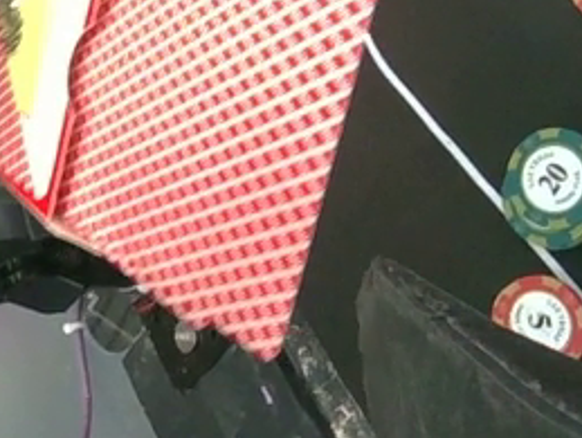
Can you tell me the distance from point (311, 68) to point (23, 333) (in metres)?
0.638

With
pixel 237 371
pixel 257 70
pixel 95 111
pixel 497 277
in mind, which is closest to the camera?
pixel 257 70

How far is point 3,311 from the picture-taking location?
2.446 feet

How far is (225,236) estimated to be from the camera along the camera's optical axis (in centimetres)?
14.7

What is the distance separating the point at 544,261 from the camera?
1.312 ft

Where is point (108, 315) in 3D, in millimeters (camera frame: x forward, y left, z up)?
(630, 132, -70)

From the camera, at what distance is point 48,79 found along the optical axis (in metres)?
0.182

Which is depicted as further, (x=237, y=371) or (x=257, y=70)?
(x=237, y=371)

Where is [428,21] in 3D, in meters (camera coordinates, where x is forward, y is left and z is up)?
(0.436, -0.064, 0.095)

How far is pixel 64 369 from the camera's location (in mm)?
676

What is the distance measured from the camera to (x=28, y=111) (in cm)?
18.7

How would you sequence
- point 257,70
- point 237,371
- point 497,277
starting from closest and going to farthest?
point 257,70 → point 497,277 → point 237,371

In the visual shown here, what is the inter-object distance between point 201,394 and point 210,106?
1.419 ft

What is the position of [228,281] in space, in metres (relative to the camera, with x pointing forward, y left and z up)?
(0.147, 0.011, -0.010)

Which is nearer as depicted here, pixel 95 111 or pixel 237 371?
pixel 95 111

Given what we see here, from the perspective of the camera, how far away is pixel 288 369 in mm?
512

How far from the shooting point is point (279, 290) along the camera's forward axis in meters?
0.139

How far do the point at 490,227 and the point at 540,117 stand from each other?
5.3cm

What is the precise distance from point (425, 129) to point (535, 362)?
341 mm

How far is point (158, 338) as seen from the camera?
58.5 cm

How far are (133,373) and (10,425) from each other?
0.194 m

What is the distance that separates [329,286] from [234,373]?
0.319 feet
